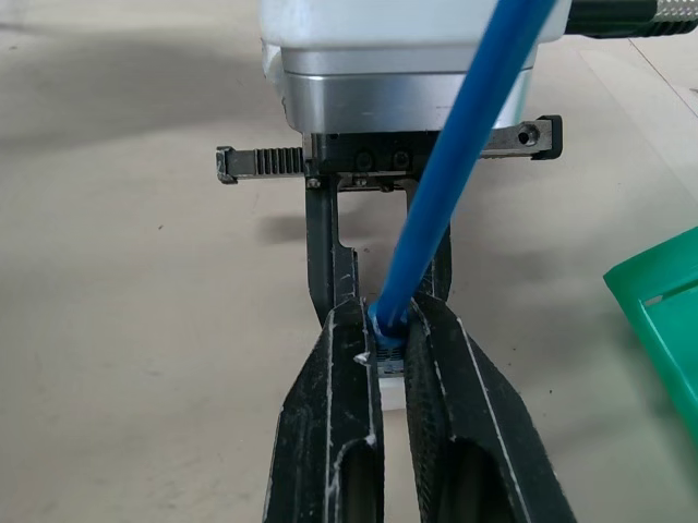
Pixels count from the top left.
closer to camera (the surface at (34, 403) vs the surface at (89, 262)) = surface at (34, 403)
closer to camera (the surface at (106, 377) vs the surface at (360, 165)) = surface at (360, 165)
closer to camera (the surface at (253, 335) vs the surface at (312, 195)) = surface at (312, 195)
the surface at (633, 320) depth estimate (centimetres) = 14.8
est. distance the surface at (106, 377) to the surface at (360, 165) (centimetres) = 10.9
